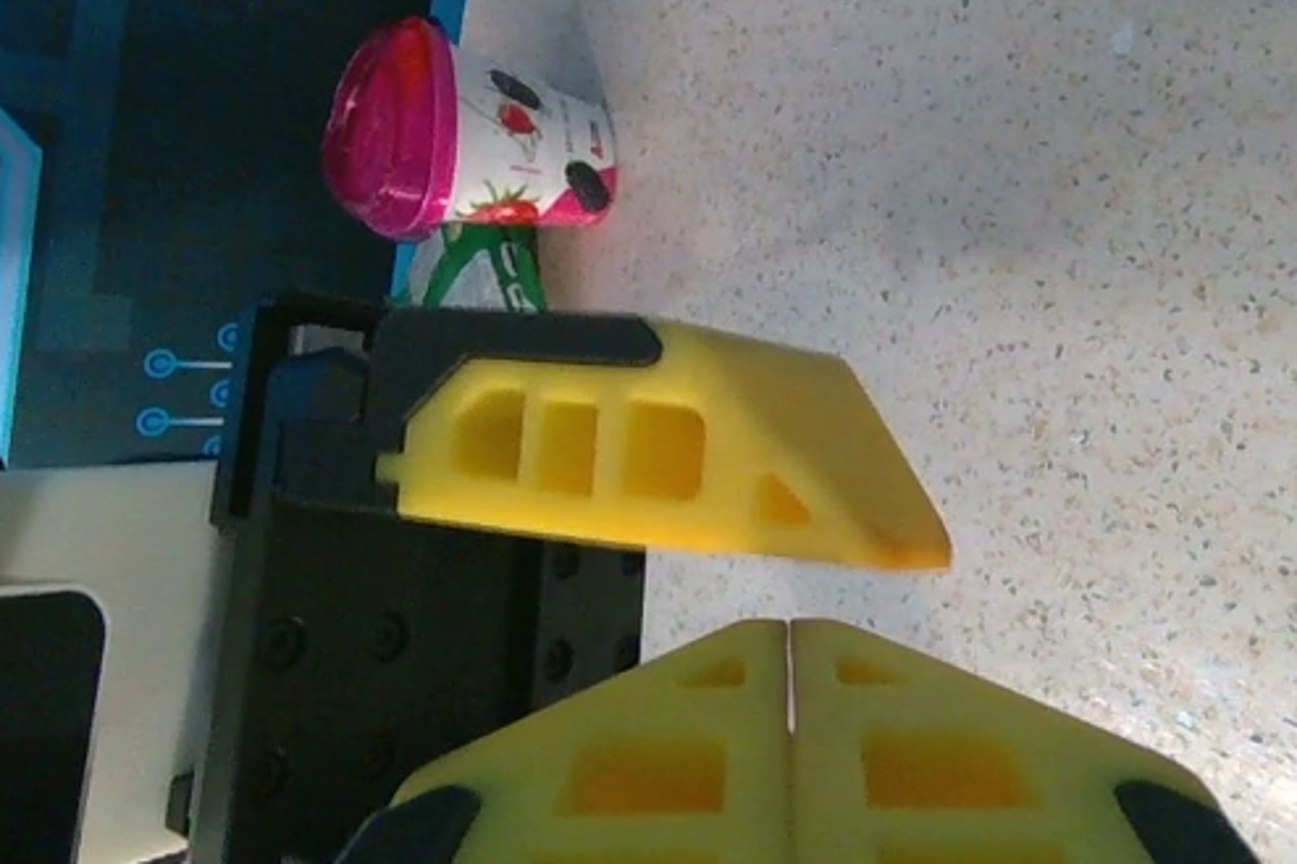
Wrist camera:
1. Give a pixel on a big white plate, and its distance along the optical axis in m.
I don't see the big white plate anywhere in the frame.
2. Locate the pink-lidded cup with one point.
(463, 153)
